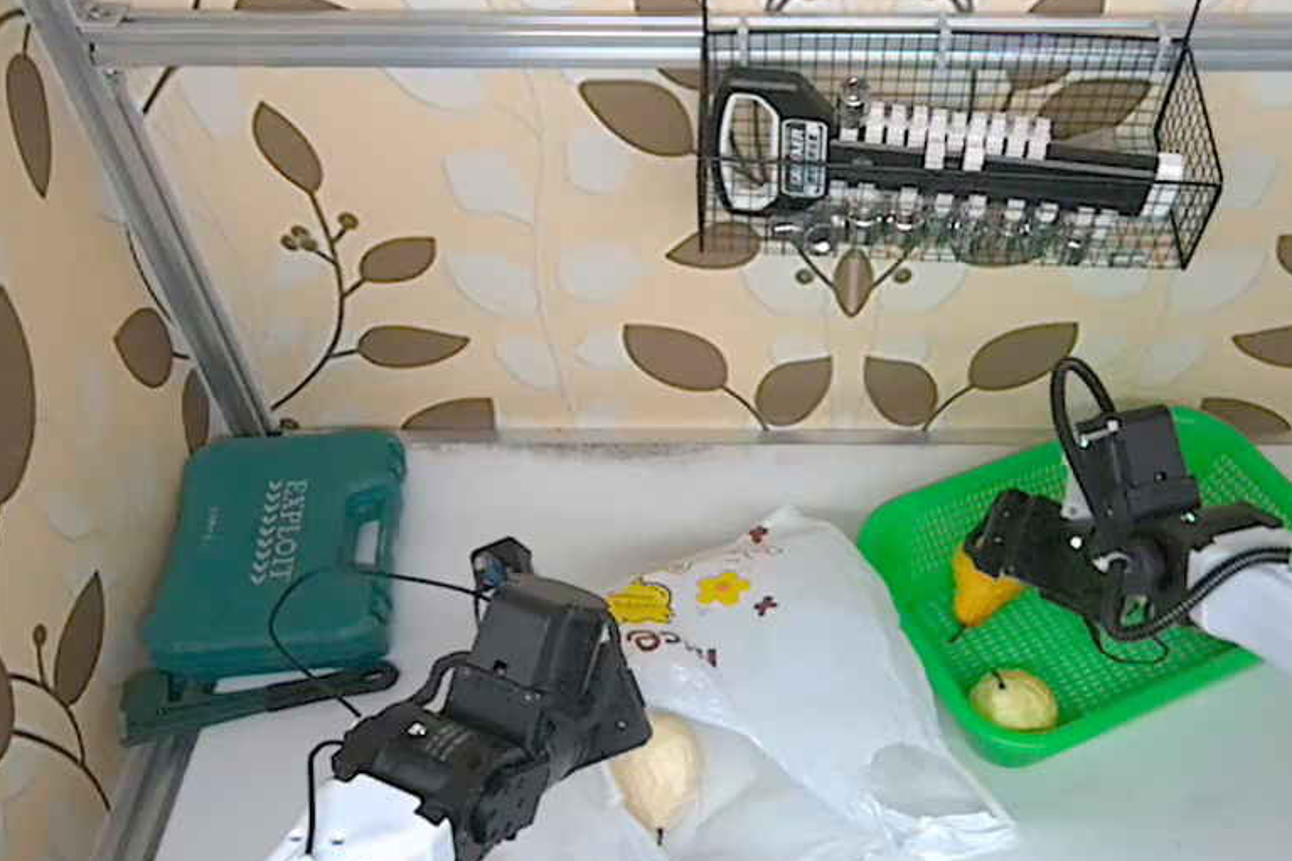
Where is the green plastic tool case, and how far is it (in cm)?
(278, 558), 108.2 cm
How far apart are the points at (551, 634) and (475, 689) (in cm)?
4.8
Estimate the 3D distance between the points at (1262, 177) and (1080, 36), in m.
0.231
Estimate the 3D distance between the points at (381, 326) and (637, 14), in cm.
40.4
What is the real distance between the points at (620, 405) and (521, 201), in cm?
24.8
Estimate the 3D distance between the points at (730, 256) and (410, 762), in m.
0.693
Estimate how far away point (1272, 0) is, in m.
0.930
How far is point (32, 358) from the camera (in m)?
0.922
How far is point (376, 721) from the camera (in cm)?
59.4
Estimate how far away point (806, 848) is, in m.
0.888
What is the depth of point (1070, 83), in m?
0.963
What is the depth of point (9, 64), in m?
0.897
